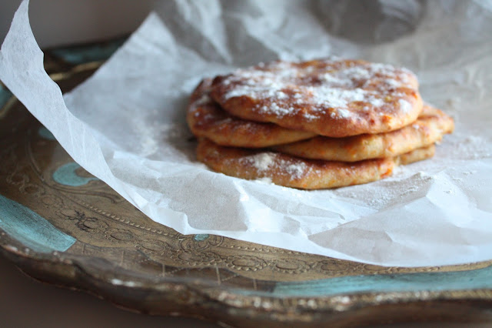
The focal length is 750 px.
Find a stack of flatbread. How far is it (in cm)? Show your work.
Location: (314, 122)
Edge pixels: (189, 124), (452, 122)
Size in the image = √((452 − 189)² + (124 − 122)²) = 263 px
True size ≈ 12.0 cm
Depth = focal length × true size ÷ size in the image = 750 × 12.0 ÷ 263 = 34.2 cm
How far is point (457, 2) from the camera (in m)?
0.449
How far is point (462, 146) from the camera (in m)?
0.365
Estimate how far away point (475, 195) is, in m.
0.304
